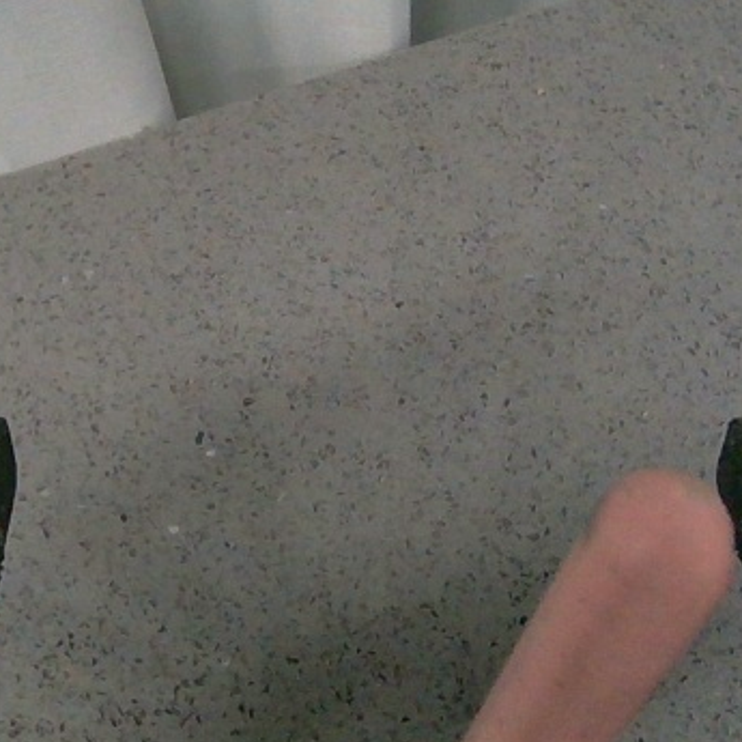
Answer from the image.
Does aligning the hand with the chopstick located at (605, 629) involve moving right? Yes
